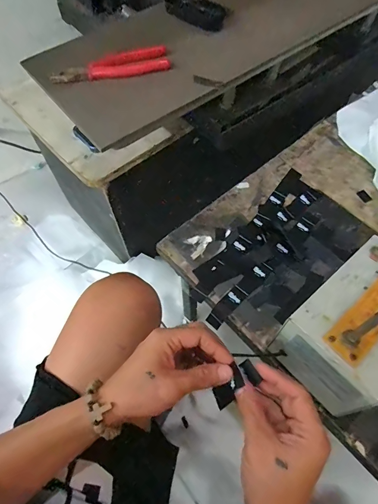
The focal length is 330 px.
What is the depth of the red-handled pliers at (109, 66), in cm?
51.5
